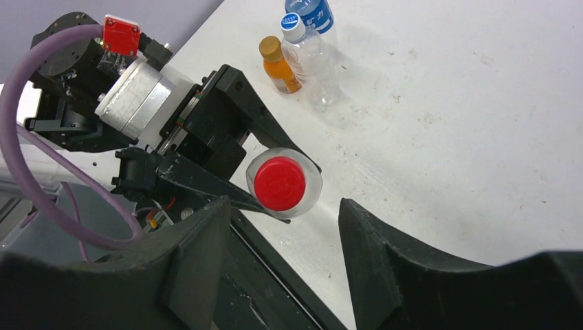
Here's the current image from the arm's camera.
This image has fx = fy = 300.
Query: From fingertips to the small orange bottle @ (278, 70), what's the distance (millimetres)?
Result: roughly 443 mm
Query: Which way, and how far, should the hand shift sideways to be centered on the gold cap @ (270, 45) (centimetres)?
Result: That's 2.9 cm to the left.
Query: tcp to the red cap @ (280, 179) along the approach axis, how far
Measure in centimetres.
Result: 2.9 cm in the pointing direction.
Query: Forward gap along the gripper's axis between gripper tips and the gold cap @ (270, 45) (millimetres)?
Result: Looks like 411 mm.
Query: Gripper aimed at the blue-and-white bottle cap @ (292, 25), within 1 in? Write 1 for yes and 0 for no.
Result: 0
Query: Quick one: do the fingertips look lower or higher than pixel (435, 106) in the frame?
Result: The fingertips are lower in the frame.
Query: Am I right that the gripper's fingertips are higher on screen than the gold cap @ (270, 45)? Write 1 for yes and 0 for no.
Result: 0.
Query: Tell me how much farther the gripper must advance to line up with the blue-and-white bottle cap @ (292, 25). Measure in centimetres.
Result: Around 31.9 cm forward.
